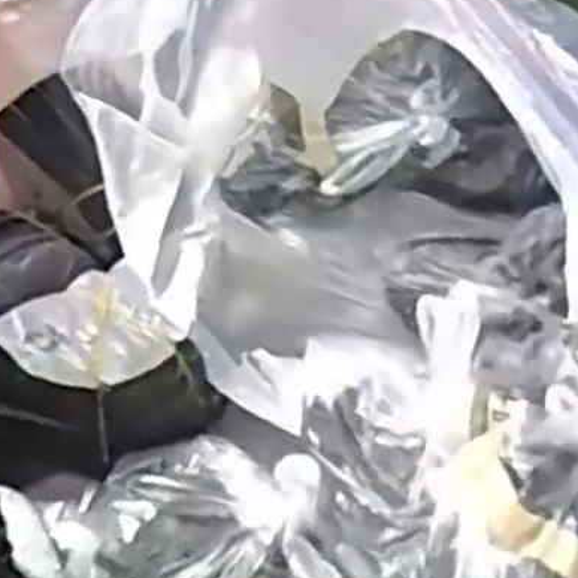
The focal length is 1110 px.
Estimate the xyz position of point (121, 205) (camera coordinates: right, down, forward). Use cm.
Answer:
(-11.0, -5.6, 75.2)

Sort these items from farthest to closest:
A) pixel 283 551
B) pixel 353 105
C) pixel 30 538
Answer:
pixel 353 105 > pixel 30 538 > pixel 283 551

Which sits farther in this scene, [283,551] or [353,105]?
[353,105]

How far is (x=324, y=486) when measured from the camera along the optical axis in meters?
0.614

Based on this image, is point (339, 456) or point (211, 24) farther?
point (211, 24)

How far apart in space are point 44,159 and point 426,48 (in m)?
0.294

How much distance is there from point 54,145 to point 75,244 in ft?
0.232

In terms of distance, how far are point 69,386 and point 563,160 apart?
31.5 cm

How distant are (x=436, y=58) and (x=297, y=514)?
0.392 m

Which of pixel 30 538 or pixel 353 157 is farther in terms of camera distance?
pixel 353 157

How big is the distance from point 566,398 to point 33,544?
0.312 meters

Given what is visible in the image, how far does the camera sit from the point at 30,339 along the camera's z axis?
711 mm

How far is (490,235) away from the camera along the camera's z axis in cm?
81.8

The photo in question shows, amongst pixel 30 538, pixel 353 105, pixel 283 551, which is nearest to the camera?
pixel 283 551

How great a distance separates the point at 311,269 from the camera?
2.815 ft

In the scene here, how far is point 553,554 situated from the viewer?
1.839 ft

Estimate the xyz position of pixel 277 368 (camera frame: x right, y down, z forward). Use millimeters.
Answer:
(-7, 49, 710)

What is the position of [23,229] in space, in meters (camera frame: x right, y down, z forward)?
(-0.178, -0.042, 0.775)

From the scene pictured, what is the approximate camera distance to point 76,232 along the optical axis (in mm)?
806

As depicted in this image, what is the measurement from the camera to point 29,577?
0.655 meters

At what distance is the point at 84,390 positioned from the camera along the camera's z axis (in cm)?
67.2

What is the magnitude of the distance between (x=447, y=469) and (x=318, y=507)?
0.071 meters

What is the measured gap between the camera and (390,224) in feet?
2.887
